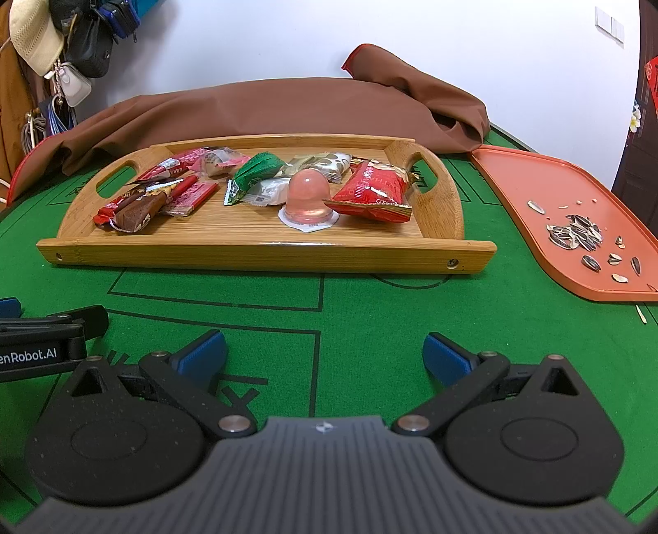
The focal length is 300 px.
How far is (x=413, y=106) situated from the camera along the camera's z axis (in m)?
0.449

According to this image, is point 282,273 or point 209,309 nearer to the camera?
point 209,309

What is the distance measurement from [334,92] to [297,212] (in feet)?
1.094

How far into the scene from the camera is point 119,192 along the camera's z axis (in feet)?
0.911

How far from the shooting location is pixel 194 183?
28.4cm

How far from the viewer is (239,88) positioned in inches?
16.51

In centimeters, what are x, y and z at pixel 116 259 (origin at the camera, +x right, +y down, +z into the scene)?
(-16.0, -0.2, 19.5)

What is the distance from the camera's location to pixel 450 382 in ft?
0.337

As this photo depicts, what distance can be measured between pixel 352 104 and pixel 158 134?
309 mm

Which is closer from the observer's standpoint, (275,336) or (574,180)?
(275,336)

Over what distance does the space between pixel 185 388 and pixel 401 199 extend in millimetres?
190

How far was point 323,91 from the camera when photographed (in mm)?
451

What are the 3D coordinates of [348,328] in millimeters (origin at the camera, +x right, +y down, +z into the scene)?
(13, 37, 169)

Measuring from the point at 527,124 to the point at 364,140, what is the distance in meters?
0.831

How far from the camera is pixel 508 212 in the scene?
28.2 cm

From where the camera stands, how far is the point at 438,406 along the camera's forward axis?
63mm

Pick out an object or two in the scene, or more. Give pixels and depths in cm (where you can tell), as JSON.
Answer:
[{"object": "white packet", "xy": [267, 192], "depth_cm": 23.8}, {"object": "red packet", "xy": [372, 190], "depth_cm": 21.6}, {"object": "hat", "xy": [35, 37]}, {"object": "wooden tray", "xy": [263, 250], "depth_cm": 18.8}]

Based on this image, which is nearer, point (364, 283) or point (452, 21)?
point (364, 283)
